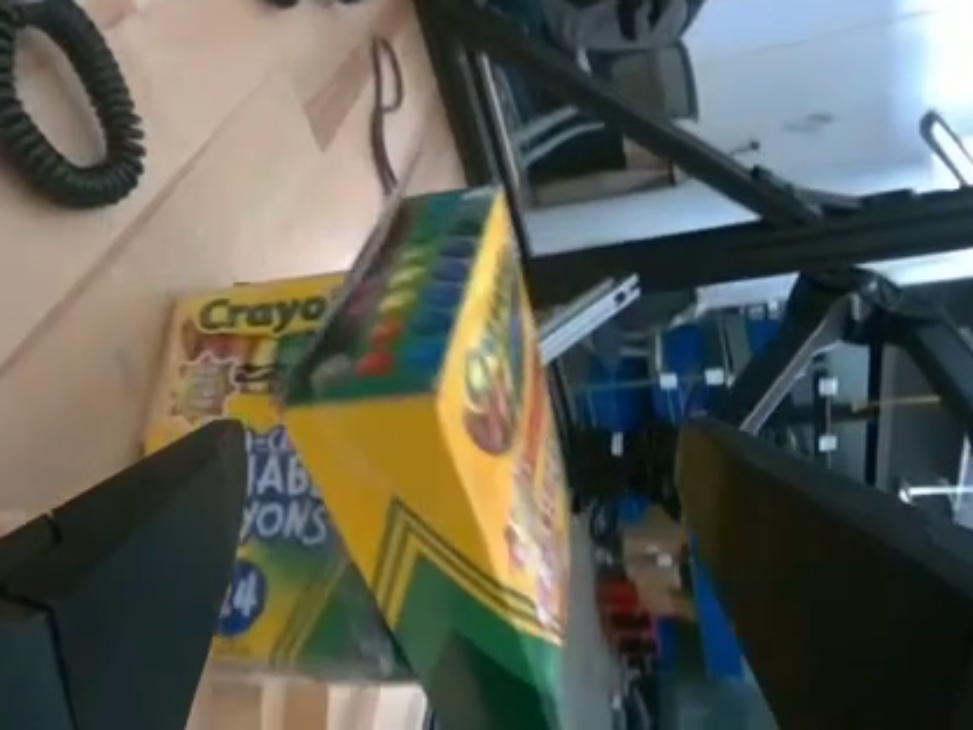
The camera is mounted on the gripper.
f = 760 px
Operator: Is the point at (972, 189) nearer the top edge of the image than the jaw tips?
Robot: yes
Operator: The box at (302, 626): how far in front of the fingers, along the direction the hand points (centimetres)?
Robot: 3.0 cm
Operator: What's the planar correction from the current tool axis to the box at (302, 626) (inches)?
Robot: 1.2 in to the left, then 2.4 in down
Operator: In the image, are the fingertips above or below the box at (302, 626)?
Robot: above
